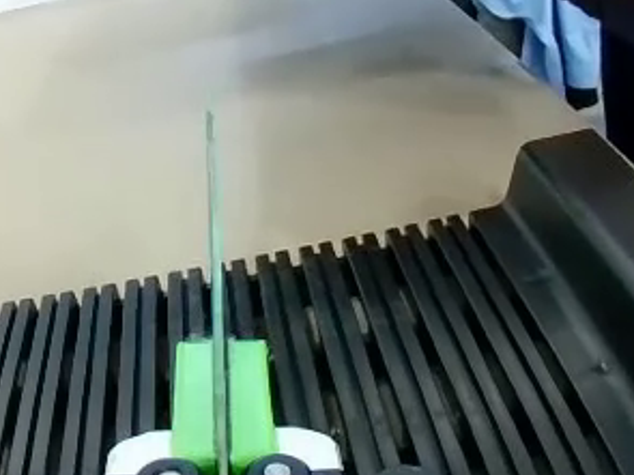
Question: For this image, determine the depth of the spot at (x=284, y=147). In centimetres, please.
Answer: ~38.4 cm

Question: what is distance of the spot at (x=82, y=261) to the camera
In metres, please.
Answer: ~0.321 m

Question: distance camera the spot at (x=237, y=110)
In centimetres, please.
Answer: ~42.6 cm

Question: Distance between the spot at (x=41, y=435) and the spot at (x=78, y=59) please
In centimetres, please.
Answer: ~39.4 cm

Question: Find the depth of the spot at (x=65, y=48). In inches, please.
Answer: ~22.3 in

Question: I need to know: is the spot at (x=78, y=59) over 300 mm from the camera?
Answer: yep

